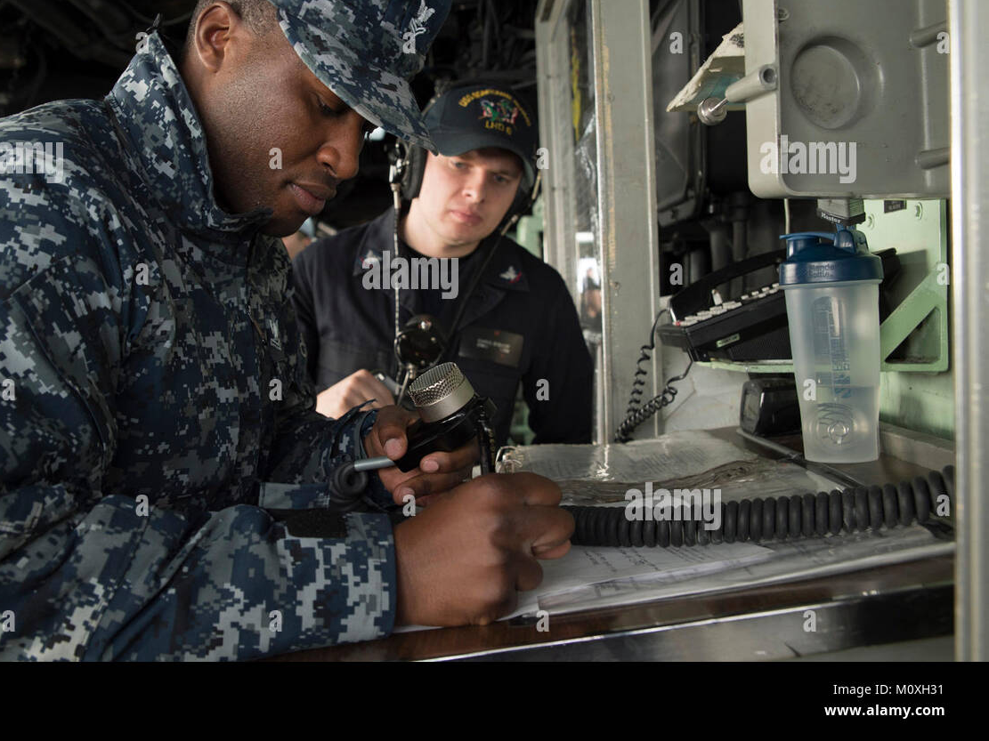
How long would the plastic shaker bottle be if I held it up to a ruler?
I make the plastic shaker bottle about 20.7 cm.
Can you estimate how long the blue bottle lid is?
About 8.1 cm.
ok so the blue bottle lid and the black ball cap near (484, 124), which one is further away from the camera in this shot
The black ball cap is the farther one.
